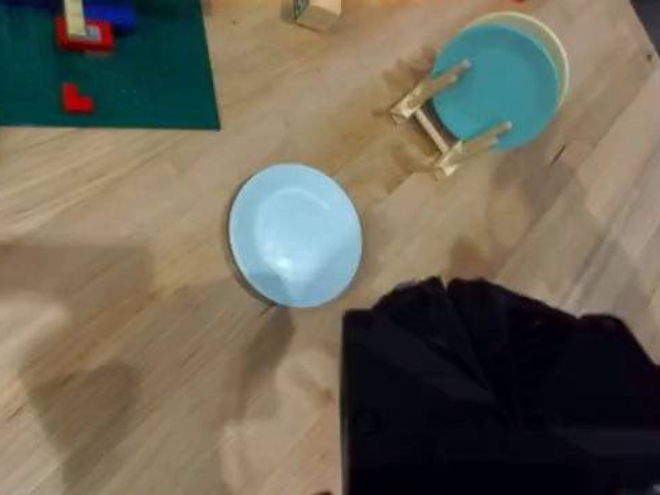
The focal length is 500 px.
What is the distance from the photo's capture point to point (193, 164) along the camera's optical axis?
1.212 feet

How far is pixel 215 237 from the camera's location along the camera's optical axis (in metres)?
0.37

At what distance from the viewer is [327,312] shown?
402 millimetres

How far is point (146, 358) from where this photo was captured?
12.96 inches

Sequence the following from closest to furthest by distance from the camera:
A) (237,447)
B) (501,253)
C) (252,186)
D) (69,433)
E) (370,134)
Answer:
(69,433)
(237,447)
(252,186)
(370,134)
(501,253)

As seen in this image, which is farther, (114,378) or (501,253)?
(501,253)

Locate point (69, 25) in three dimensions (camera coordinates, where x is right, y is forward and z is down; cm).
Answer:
(-16.8, 32.5, -14.3)

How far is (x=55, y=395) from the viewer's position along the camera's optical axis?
0.984 ft

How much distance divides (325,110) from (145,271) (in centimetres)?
20.6

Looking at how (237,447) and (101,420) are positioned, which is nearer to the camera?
(101,420)

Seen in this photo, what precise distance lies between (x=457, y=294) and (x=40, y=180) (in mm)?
275

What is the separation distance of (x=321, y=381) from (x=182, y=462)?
0.12 meters

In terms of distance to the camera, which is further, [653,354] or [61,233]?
[653,354]

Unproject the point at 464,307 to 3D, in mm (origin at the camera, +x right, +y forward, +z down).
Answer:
(46, 172, 21)

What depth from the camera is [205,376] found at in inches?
13.61

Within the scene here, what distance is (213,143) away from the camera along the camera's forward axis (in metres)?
0.38

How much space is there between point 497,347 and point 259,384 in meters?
0.24

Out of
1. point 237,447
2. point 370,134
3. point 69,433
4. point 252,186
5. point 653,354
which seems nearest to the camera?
point 69,433

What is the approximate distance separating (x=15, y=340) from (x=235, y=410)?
145 mm

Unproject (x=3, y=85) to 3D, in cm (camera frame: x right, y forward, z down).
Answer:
(-20.5, 31.5, -10.1)

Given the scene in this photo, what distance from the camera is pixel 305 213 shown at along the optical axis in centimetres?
40.3

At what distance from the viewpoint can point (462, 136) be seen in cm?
49.0

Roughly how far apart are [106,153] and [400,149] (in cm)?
25.6
